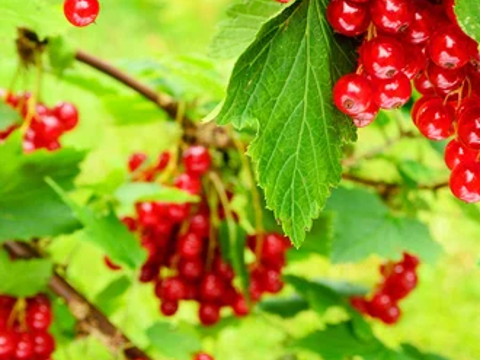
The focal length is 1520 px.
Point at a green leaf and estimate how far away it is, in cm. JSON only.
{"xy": [291, 111], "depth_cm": 32.7}
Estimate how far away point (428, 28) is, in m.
0.32
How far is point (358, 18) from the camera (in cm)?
32.2
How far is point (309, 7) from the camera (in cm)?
33.1
